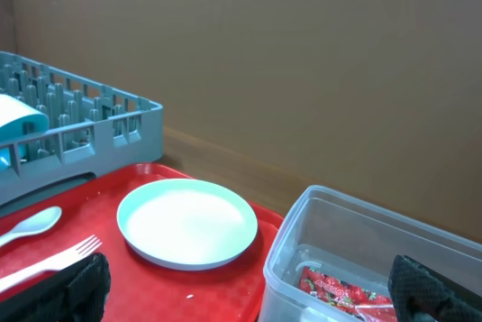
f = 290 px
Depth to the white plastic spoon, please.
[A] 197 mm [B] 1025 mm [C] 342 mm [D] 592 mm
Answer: C
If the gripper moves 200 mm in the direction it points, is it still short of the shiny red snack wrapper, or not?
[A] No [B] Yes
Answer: A
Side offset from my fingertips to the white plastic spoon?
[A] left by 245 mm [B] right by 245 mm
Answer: A
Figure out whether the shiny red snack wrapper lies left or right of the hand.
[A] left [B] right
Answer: B
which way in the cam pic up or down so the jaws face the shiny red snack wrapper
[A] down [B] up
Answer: A
